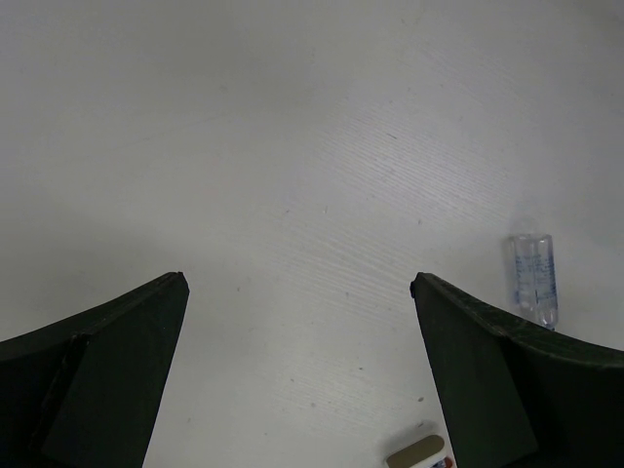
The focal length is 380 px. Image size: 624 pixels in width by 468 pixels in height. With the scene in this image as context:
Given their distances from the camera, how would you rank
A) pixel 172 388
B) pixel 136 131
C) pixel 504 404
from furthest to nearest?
pixel 172 388, pixel 136 131, pixel 504 404

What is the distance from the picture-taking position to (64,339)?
82 millimetres

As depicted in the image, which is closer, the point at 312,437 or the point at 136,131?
the point at 136,131

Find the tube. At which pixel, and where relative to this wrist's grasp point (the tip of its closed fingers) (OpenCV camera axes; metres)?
[534,279], offset (0.209, 0.021, 0.200)

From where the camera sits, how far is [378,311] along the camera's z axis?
0.355 m

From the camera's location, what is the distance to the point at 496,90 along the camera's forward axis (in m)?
0.348

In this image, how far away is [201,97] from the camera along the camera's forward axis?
1.031 feet

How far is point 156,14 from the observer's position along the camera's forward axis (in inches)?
11.92

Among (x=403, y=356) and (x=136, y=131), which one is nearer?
(x=136, y=131)

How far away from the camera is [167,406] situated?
1.111ft

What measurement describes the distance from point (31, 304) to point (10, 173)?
0.355 ft

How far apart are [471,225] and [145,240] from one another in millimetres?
293

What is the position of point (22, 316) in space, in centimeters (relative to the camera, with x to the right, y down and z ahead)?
(-24.3, 6.4, 31.4)

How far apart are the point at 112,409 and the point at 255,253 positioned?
0.240 m

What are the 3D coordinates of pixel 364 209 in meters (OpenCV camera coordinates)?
(0.044, -0.027, 0.343)

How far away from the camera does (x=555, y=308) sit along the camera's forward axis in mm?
351

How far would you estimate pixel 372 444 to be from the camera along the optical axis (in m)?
0.370

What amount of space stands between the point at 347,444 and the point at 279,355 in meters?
0.114
